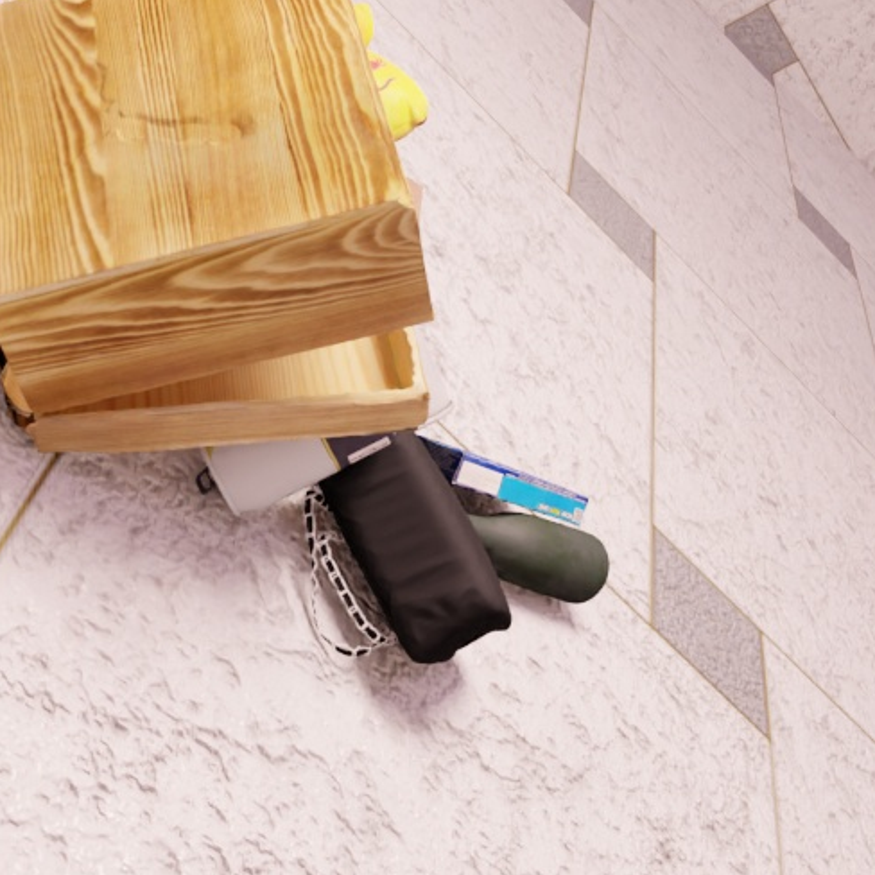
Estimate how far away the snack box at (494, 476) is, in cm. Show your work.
Endpoints: (421, 439), (587, 504)
Physical span ~ 13.2 cm
Span in pixels = sqrt((587 - 421)**2 + (504 - 439)**2) = 178 px
Focal length ~ 1650 px
Distance = focal length * physical span / span in pixels = 1650 * 13.2 / 178 = 122.4 cm
